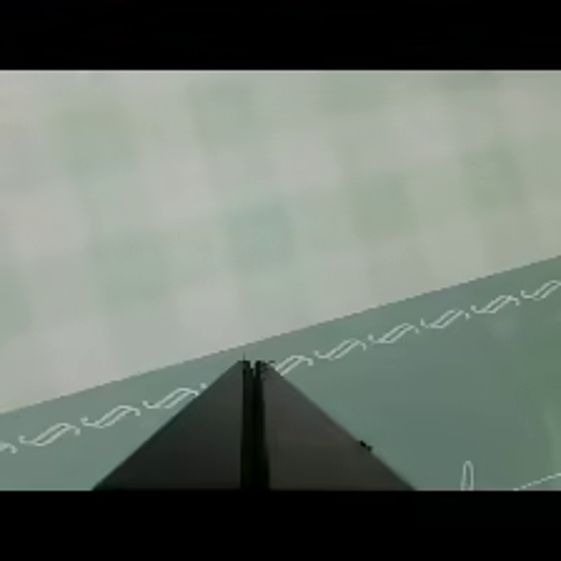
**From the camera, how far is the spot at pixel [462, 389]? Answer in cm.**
Approximately 37.2 cm.

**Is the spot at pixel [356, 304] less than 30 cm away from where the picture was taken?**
No.

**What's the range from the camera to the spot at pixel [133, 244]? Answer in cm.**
Approximately 34.7 cm.

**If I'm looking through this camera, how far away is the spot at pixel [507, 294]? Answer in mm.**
Approximately 380 mm.

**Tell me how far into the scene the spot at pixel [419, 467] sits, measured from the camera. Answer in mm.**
Approximately 364 mm.

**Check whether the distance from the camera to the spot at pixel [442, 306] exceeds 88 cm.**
No.

